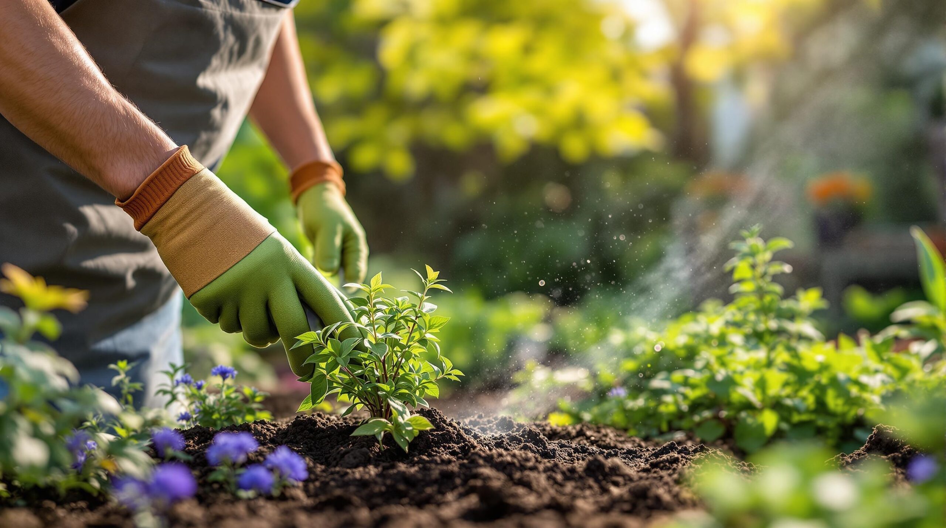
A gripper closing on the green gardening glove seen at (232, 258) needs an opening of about 10 cm.
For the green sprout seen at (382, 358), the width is 14 cm.
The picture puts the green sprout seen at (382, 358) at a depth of 73 cm.
